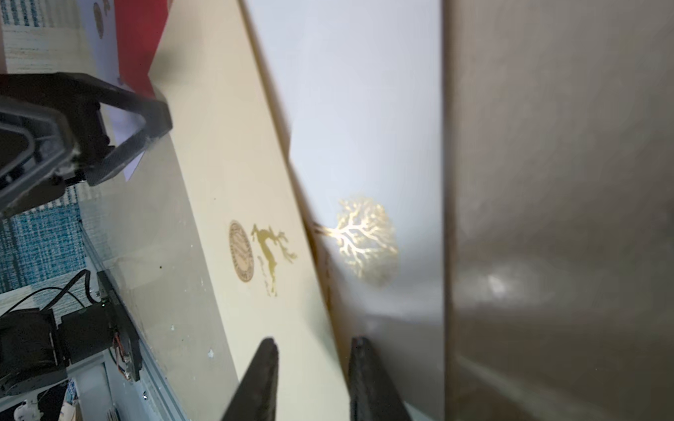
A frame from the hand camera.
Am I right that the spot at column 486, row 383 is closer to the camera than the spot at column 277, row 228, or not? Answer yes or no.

yes

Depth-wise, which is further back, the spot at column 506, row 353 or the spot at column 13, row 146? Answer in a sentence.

Of the spot at column 506, row 353 and the spot at column 13, row 146, the one with the larger depth is the spot at column 13, row 146.

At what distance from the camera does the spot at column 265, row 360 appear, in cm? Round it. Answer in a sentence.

The spot at column 265, row 360 appears at a camera distance of 9 centimeters.

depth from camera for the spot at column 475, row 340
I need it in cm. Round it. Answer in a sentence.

The spot at column 475, row 340 is at a depth of 8 centimeters.

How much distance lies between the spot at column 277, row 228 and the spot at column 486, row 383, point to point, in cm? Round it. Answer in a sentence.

As the crow flies, the spot at column 277, row 228 to the spot at column 486, row 383 is 8 centimeters.

